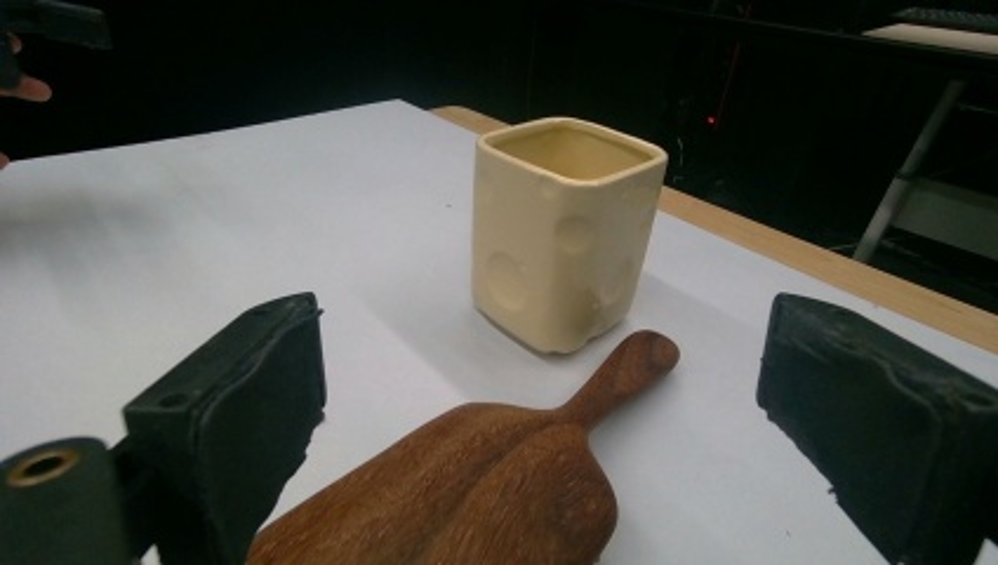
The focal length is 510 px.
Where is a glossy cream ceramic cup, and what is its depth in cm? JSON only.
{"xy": [537, 236], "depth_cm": 24.9}
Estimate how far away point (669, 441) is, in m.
0.247
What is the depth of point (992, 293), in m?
1.561
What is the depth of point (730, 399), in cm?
27.4
